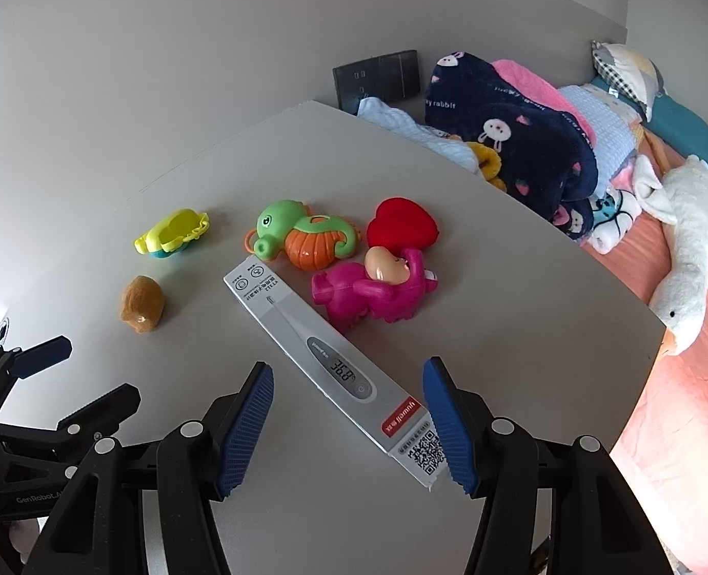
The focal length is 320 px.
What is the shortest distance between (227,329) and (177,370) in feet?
0.152

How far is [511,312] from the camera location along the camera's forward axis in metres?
0.179

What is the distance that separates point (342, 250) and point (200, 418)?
14.0cm

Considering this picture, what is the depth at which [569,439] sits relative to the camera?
0.130 metres

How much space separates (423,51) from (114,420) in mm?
637

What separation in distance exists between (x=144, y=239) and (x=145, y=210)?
0.092 m

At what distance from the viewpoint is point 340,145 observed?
0.306 m

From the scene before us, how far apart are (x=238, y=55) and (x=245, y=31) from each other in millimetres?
34

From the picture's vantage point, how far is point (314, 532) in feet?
0.401

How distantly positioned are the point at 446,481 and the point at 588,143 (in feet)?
1.505

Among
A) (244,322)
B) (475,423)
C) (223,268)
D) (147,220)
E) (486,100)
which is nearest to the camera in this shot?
(475,423)

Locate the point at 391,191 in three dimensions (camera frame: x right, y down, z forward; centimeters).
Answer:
(3.1, -8.0, 25.4)

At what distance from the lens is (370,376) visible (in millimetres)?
142

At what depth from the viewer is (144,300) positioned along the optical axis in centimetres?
18.7

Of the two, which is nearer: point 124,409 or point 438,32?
point 124,409

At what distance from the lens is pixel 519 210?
0.227 meters

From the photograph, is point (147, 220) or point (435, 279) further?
point (147, 220)

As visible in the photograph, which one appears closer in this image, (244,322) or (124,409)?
(124,409)

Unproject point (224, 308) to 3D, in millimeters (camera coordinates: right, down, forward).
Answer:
(-90, 14, 205)

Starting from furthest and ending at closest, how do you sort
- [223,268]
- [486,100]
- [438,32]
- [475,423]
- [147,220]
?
1. [438,32]
2. [486,100]
3. [147,220]
4. [223,268]
5. [475,423]

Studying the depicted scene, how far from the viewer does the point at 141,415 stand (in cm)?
16.3

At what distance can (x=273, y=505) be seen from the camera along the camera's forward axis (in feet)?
0.432

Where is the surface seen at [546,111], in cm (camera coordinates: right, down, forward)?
(28.2, -25.6, 34.3)
